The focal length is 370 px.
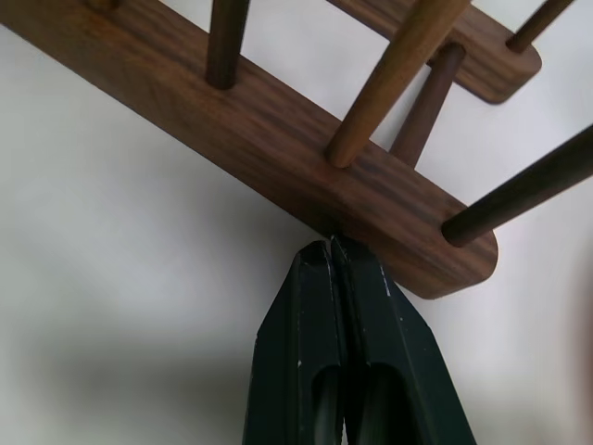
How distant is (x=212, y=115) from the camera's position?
0.090 metres

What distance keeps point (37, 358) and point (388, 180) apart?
92 mm

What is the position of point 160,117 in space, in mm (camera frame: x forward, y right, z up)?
(104, -37, 30)

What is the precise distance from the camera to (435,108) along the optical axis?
0.132 metres

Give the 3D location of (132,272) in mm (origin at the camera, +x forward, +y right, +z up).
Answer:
(90, -39, -12)

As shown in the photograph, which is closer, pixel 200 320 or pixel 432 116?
pixel 200 320

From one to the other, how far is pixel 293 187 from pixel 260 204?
1.2cm

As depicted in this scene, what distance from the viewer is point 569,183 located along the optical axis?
6.5 cm

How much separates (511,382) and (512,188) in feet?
0.211

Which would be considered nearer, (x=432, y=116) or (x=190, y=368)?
(x=190, y=368)

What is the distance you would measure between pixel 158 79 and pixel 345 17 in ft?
0.331

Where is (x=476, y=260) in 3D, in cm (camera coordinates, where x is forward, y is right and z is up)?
(9.5, 4.8, -1.0)

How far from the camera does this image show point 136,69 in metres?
0.092

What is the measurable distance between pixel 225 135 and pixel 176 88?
1.6 centimetres

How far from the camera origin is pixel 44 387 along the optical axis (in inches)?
3.02

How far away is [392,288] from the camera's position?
0.070 m

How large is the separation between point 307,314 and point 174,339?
4.1cm

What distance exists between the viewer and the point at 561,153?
0.065m

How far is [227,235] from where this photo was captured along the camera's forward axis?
0.099m

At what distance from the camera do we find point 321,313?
64mm
